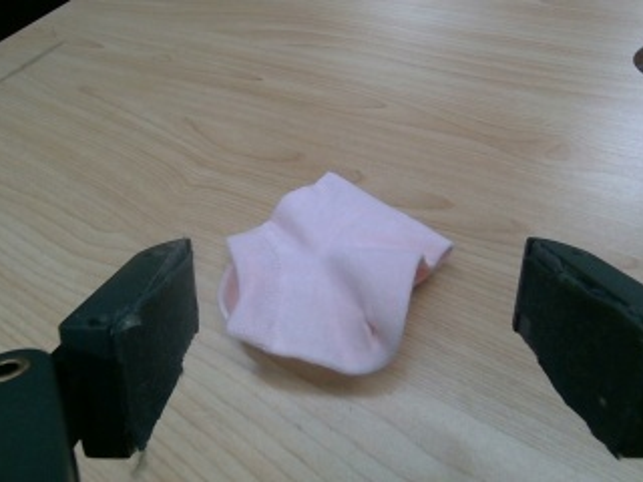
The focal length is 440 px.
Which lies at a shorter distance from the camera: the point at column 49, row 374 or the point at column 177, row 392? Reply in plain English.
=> Going with the point at column 49, row 374.
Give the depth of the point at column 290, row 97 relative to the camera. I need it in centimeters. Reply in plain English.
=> 29.5 cm.
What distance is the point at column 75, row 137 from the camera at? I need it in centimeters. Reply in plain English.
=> It's about 30.4 cm away.
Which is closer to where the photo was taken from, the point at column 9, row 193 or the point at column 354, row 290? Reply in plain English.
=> The point at column 354, row 290 is closer.
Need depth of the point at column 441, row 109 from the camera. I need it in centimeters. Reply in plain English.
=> Roughly 26.5 cm from the viewpoint.
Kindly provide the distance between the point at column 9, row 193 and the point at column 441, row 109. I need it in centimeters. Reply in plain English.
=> The distance is about 27.8 cm.
